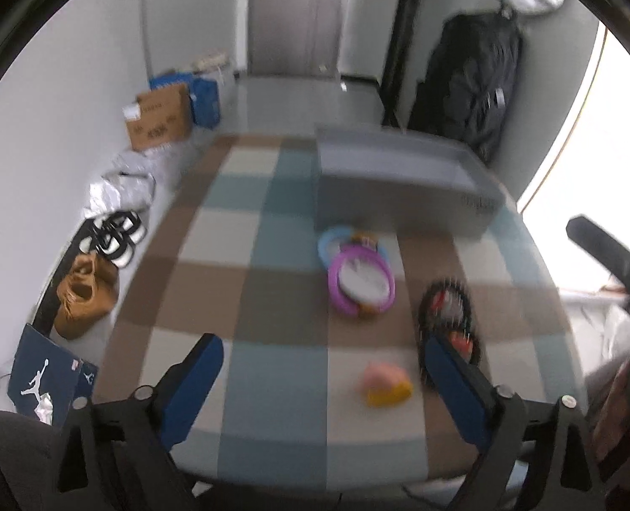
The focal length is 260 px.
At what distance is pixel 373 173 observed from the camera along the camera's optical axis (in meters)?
0.28

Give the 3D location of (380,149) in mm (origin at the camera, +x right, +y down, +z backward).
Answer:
(70, -116, -262)

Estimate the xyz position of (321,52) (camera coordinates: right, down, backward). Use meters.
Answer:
(0.040, -1.829, -1.820)

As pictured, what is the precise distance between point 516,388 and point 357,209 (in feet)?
0.66

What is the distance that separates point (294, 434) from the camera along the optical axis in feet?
0.41

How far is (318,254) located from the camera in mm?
213

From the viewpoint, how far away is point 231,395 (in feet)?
0.45

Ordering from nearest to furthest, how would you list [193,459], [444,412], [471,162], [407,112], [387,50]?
1. [193,459]
2. [444,412]
3. [471,162]
4. [407,112]
5. [387,50]

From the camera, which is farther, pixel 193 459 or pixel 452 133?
pixel 452 133

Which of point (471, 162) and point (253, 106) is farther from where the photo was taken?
point (253, 106)

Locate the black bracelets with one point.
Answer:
(425, 309)

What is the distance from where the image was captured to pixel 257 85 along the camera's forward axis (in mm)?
1790

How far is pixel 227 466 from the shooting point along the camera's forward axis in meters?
0.11

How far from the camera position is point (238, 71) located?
194.8 centimetres

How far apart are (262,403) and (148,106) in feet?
3.60

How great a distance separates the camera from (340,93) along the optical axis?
1738mm

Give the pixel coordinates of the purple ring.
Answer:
[336,288]

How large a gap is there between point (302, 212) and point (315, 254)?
0.05 meters

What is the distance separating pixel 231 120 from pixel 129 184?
2.519ft
